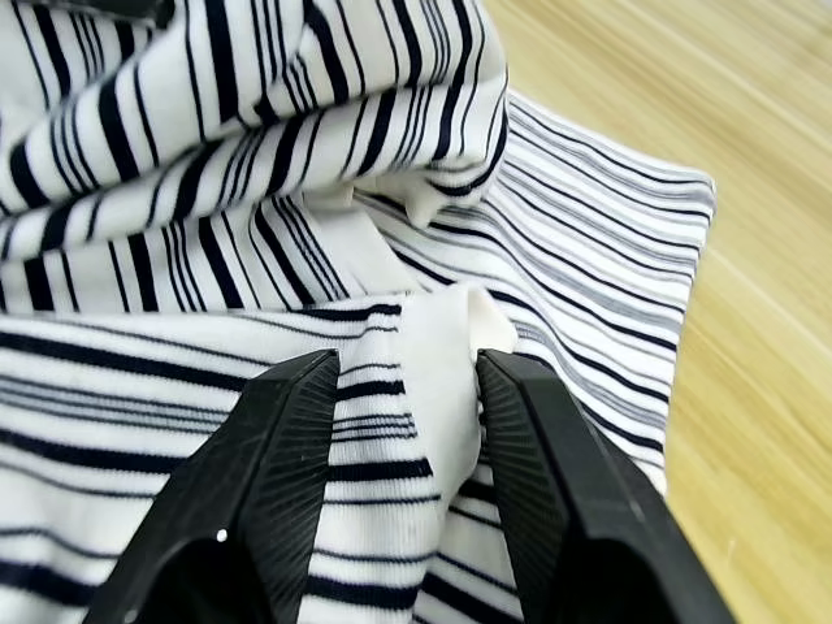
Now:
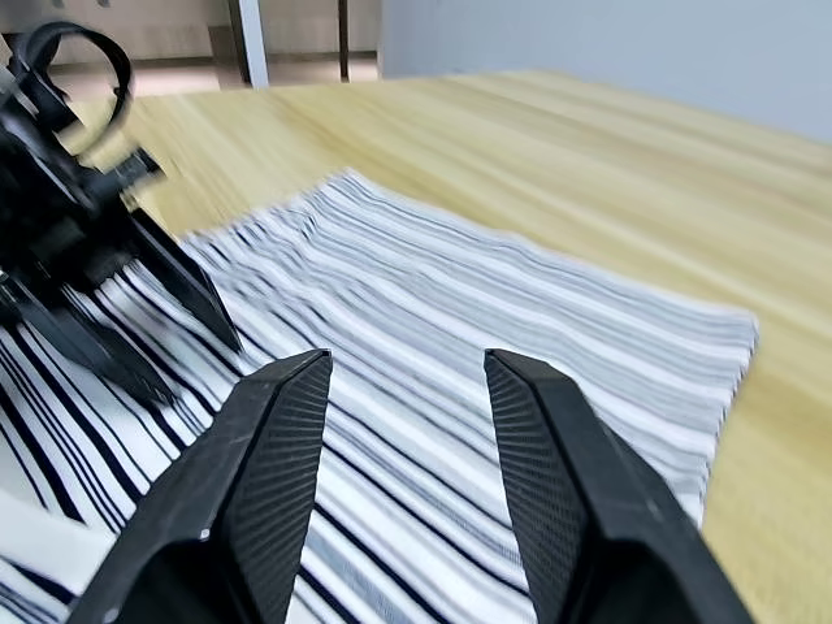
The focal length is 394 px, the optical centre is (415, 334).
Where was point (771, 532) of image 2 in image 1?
[822, 270]
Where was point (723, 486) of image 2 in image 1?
[787, 238]
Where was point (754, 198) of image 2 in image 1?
[781, 41]
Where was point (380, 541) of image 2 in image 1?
[537, 241]
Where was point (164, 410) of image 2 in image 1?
moved
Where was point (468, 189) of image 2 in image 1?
out of view
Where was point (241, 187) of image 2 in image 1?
out of view
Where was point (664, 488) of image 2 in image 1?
on the gripper
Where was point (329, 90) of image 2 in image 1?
out of view
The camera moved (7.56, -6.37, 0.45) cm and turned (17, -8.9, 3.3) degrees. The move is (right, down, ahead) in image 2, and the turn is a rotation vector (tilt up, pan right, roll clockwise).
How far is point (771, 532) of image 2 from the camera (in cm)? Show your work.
Match in image 1: (822, 270)
Lens distortion: small
Without the rotation = (822, 270) rotated by (-17, 8.9, -3.3) degrees = (963, 357)
Shift in x = 963 - 771 = 192 px
Pixels from centre = 963 - 415 = 548 px
Depth = (focal length * move right - pixels from centre * move ahead) / shift = (394 * 7.56 - 548 * 0.45) / 192 = (2978.64 - 246.6) / 192 = 2732.04 / 192 = 14.2 cm
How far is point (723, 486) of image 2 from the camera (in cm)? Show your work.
Match in image 1: (787, 238)
Lens distortion: small
Without the rotation = (787, 238) rotated by (-17, 8.9, -3.3) degrees = (900, 325)
Shift in x = 900 - 723 = 177 px
Pixels from centre = 900 - 415 = 485 px
Depth = (focal length * move right - pixels from centre * move ahead) / shift = (394 * 7.56 - 485 * 0.45) / 177 = (2978.64 - 218.25) / 177 = 2760.39 / 177 = 15.6 cm
